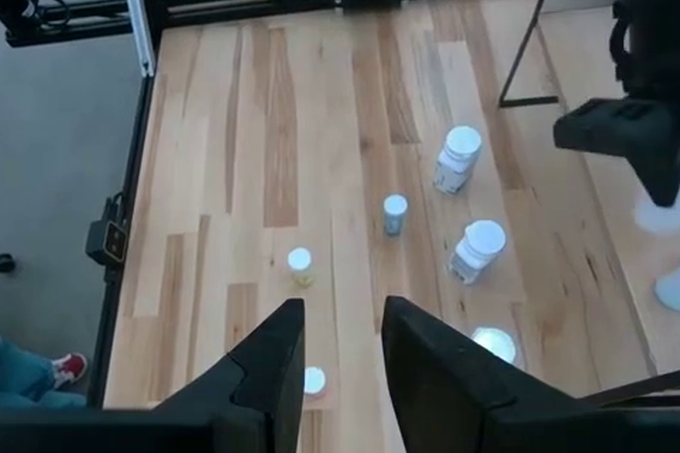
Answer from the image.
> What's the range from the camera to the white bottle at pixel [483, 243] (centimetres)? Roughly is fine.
47 cm.
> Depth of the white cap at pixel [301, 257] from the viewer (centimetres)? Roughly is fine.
51 cm.
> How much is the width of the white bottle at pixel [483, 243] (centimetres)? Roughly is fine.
4 cm.
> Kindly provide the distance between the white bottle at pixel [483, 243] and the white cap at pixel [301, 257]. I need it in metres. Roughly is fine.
0.19 m.
